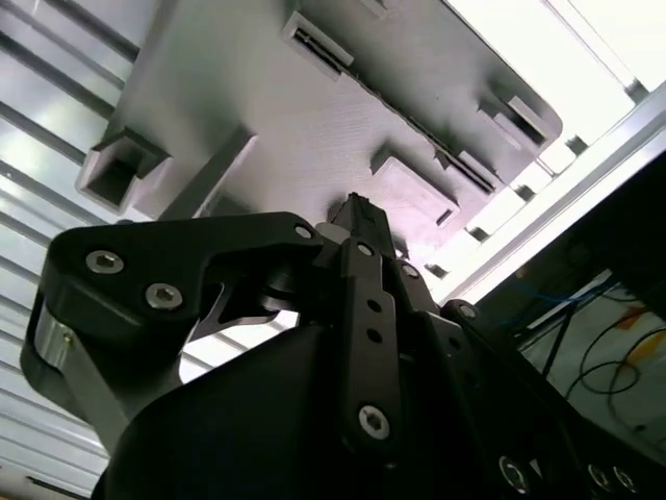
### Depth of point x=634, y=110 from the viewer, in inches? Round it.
9

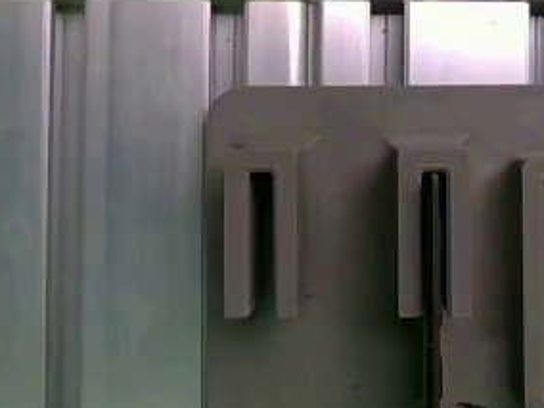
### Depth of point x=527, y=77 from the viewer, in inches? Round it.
7

